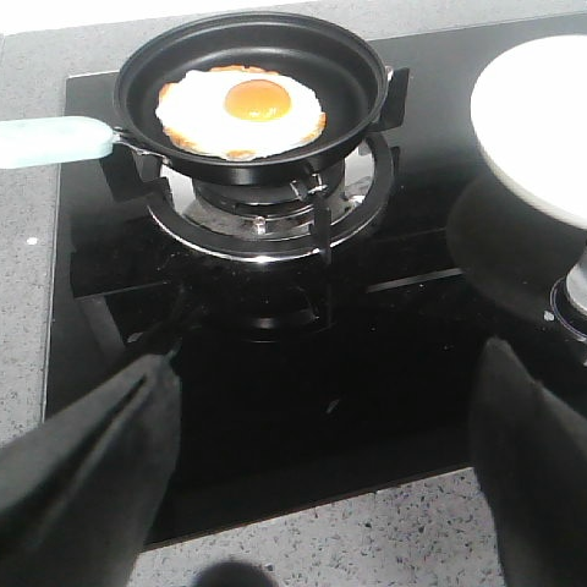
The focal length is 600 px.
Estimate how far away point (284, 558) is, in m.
0.270
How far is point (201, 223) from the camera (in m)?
0.391
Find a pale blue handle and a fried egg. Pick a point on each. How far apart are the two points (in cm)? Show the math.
Pale blue handle: at (39, 140), depth ≈ 28.7 cm
Fried egg: at (241, 108), depth ≈ 36.7 cm
Difference across the image ≈ 9.0 cm
Depth difference = 36.7 - 28.7 = 8.0 cm
Distance = √(difference across the image² + depth difference²) = √(9.0² + 8.0²) = 12.0 cm
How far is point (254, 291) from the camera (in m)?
0.367
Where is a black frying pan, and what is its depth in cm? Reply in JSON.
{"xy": [254, 56], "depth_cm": 42.3}
